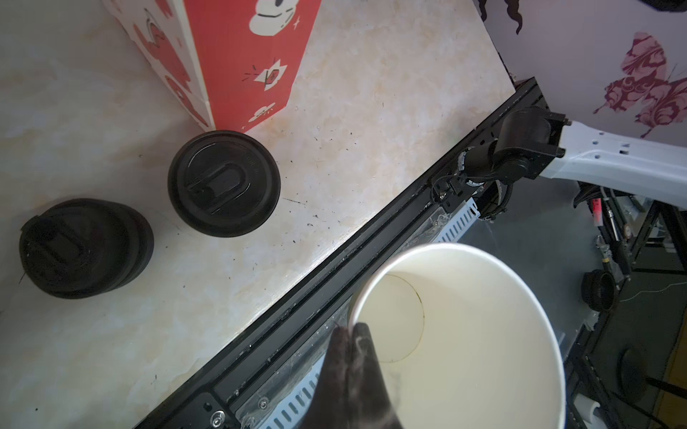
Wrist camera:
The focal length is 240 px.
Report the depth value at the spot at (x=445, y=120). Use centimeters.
Depth: 46.1 cm.
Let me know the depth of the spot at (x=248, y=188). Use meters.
Approximately 0.206 m.
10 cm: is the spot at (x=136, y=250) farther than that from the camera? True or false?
True
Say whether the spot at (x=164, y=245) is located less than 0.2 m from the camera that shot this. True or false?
False
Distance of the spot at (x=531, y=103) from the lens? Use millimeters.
Close to 569 mm.
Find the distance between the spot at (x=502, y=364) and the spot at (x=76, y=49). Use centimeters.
I get 46.7 cm.
